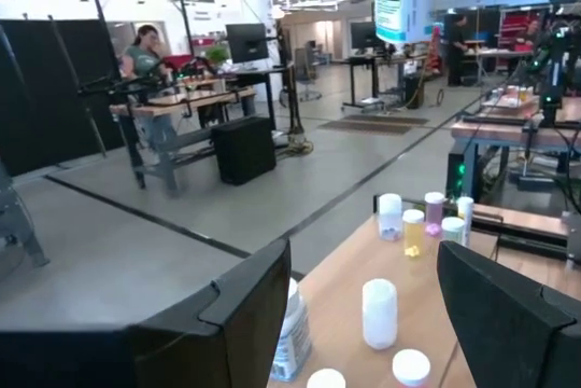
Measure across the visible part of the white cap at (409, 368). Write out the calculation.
Actual span ≈ 2.5 cm
Edge pixels: (393, 368), (429, 368)
Span in the image = 429 - 393 = 36 px
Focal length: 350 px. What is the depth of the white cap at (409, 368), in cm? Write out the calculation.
Depth = focal length × actual span / span in the image = 350 × 2.5 / 36 = 24.3 cm
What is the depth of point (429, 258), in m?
0.471
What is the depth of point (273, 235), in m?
2.543
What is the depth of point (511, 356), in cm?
7.0
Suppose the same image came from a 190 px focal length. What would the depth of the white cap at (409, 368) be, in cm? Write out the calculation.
Depth = focal length × actual span / span in the image = 190 × 2.5 / 36 = 13.2 cm
